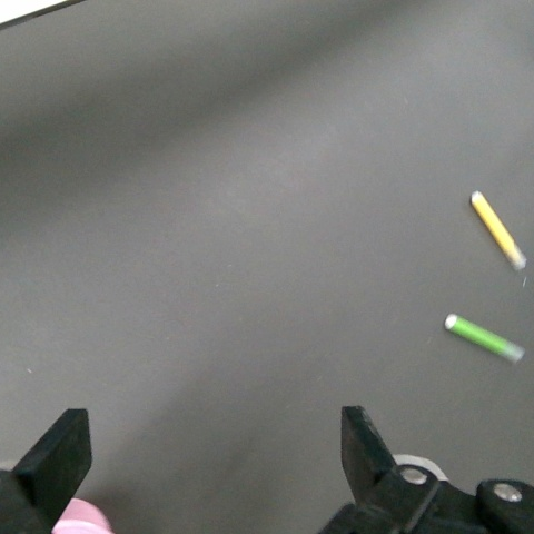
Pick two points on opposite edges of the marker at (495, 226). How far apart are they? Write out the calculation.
Real size: about 14.1 cm
Opposite edges: (473, 194), (523, 267)
Size in pixels = sqrt((523 - 473)^2 + (267 - 194)^2) = 88 px
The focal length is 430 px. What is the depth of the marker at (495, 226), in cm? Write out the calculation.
Depth = focal length * real size / size in pixels = 430 * 14.1 / 88 = 68.9 cm
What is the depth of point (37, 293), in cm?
40.1
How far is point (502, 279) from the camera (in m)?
0.647
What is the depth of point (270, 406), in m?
0.456
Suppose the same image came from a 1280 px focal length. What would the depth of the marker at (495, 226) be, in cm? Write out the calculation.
Depth = focal length * real size / size in pixels = 1280 * 14.1 / 88 = 205.1 cm
